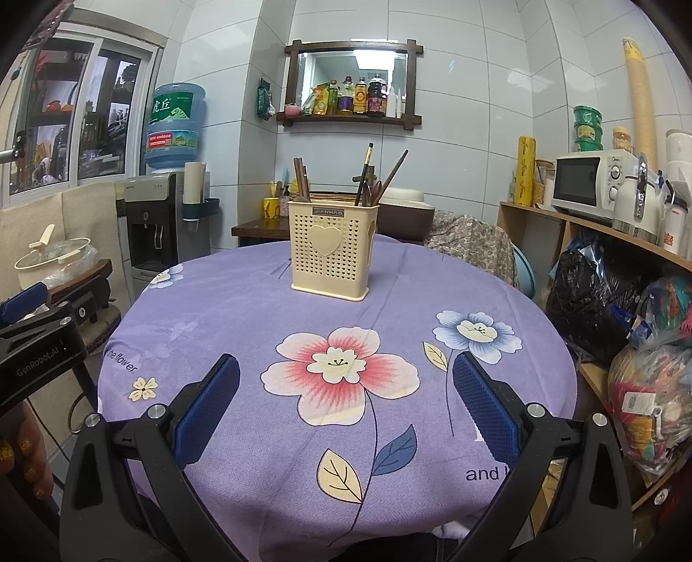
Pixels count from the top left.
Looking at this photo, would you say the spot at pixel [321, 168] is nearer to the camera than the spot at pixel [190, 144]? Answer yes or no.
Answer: No.
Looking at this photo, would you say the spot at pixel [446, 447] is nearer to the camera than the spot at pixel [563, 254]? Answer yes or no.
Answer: Yes.
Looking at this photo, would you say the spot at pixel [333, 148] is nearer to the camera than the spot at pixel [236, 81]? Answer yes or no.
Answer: No.
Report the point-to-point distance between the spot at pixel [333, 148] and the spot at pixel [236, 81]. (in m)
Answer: The vector from the spot at pixel [333, 148] to the spot at pixel [236, 81] has a length of 0.642 m.
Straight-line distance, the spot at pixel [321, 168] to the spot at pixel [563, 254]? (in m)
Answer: Measured point to point, the spot at pixel [321, 168] and the spot at pixel [563, 254] are 1.229 m apart.
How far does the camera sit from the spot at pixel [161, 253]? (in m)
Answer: The spot at pixel [161, 253] has a depth from the camera of 0.926 m.
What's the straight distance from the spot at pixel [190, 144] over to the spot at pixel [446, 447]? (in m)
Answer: Measured in 3D, the distance from the spot at pixel [190, 144] to the spot at pixel [446, 447] is 1.252 m.
